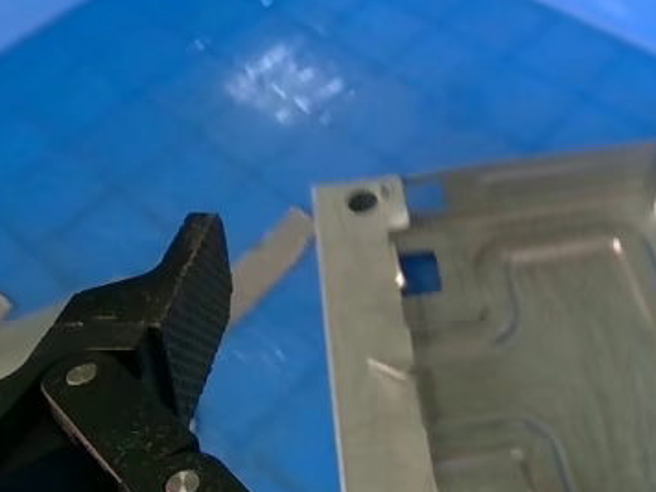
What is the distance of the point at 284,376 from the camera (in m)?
0.232

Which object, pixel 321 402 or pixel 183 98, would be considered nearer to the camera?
pixel 321 402

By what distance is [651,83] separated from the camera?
0.273 m

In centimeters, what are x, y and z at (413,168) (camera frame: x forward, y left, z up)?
(26.7, -2.9, 2.6)

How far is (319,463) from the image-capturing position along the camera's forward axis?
21.6 centimetres

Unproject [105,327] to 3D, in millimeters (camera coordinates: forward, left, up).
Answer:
(124, 32, -12)

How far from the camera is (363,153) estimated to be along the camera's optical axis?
0.273m

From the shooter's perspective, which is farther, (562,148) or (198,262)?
(562,148)

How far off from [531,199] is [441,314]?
48 mm

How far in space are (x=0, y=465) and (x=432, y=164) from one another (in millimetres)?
186

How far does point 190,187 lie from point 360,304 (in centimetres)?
8.2

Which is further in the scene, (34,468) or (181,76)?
(181,76)

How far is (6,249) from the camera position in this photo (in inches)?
10.53

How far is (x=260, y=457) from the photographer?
0.722ft

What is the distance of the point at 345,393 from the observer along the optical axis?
21.0cm

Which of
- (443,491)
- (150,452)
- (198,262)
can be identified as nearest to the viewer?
(150,452)

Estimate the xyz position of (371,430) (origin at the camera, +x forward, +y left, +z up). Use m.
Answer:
(0.203, -0.011, -0.045)

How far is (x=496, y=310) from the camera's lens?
230 millimetres

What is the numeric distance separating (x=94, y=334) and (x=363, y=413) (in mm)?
98

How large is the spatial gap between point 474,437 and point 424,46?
6.03 inches

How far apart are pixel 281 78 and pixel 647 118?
0.133 meters

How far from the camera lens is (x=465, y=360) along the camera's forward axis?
0.223m

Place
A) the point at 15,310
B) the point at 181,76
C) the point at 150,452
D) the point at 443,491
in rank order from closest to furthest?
the point at 150,452, the point at 443,491, the point at 15,310, the point at 181,76
